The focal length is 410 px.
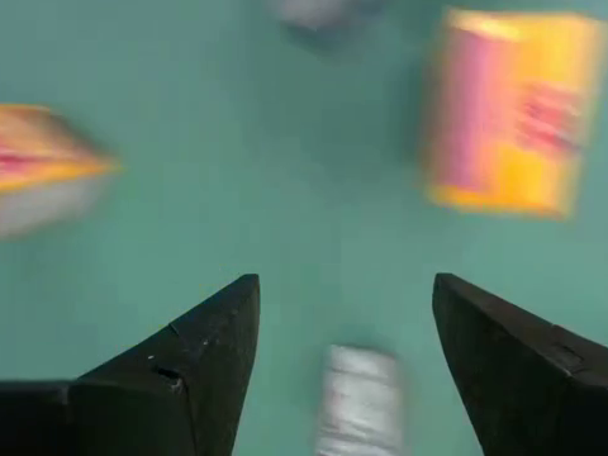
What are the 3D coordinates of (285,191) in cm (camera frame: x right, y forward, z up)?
(-1.2, 28.7, 2.5)

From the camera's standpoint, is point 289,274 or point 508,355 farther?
point 289,274

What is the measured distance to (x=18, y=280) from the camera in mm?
340

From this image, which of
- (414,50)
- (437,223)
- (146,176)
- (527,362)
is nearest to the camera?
(527,362)

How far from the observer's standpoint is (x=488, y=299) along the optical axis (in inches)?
3.39

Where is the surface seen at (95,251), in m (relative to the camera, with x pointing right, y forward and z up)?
(-0.160, 0.322, -0.018)

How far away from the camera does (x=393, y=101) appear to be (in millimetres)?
261

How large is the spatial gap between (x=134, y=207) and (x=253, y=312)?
239 millimetres

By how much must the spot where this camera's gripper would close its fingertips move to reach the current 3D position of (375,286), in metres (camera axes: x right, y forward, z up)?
(0.036, 0.184, -0.024)

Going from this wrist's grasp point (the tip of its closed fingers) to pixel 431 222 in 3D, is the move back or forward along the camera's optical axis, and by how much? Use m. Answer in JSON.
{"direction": "forward", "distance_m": 0.167}

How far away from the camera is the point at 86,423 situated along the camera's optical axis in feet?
0.13

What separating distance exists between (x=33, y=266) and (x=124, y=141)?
134 mm

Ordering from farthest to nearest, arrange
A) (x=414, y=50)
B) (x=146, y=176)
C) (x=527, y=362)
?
1. (x=146, y=176)
2. (x=414, y=50)
3. (x=527, y=362)

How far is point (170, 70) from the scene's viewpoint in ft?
0.92

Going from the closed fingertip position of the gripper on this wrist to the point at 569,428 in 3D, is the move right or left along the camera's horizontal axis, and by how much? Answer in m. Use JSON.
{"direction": "right", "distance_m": 0.023}

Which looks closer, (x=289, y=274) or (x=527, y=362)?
(x=527, y=362)

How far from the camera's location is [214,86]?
0.28 metres

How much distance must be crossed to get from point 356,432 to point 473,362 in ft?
0.85

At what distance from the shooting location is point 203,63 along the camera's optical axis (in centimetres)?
27.4

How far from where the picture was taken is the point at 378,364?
0.977 feet

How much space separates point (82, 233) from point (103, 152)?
66 mm

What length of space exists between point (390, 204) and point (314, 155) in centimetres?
6.1

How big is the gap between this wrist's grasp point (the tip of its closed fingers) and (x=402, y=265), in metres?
0.18

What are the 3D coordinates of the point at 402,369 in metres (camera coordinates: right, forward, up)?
(0.074, 0.306, -0.106)

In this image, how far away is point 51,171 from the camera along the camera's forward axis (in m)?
0.27

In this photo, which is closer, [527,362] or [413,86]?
[527,362]

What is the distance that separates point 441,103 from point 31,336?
0.37 meters
